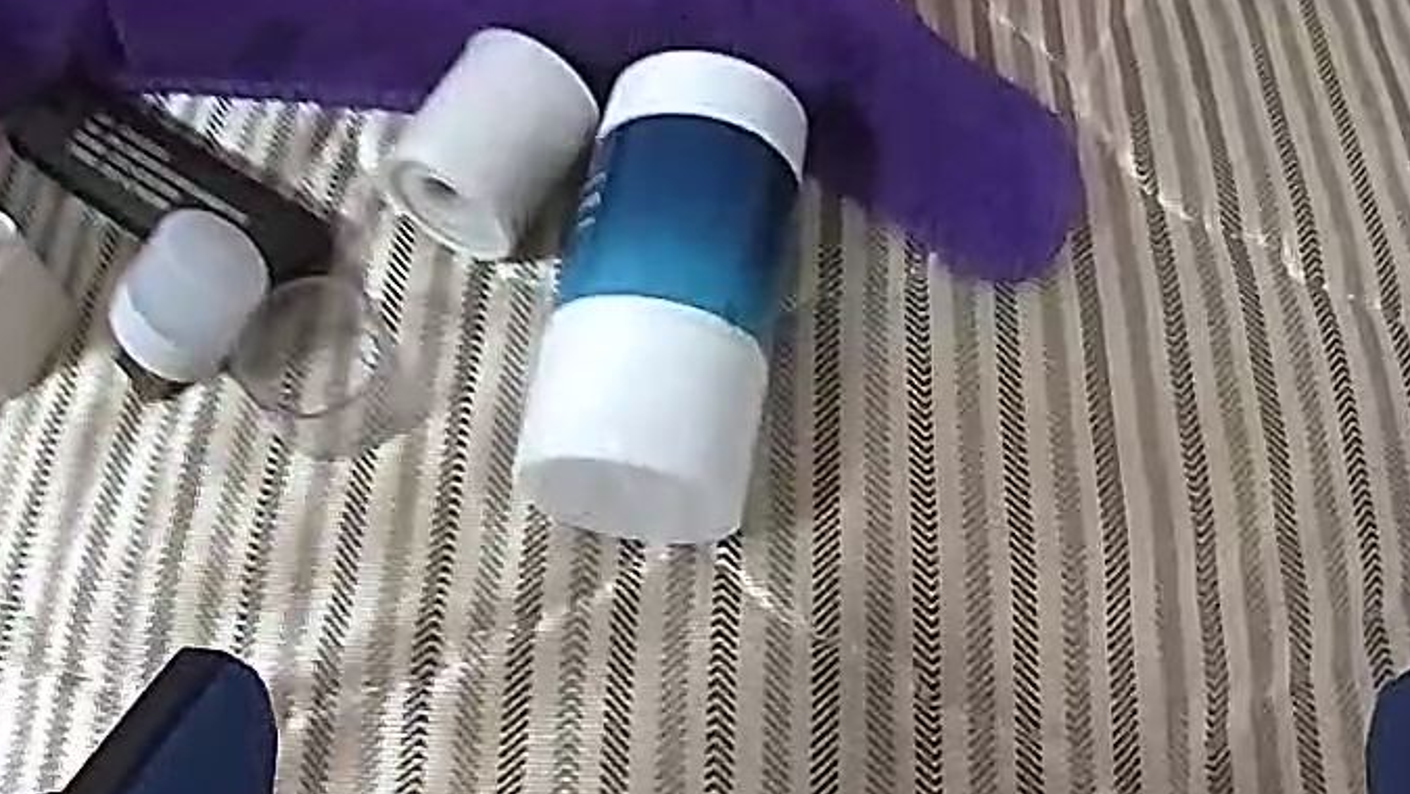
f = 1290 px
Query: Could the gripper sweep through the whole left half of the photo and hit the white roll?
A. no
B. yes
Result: B
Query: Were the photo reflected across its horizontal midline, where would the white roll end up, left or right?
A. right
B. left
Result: B
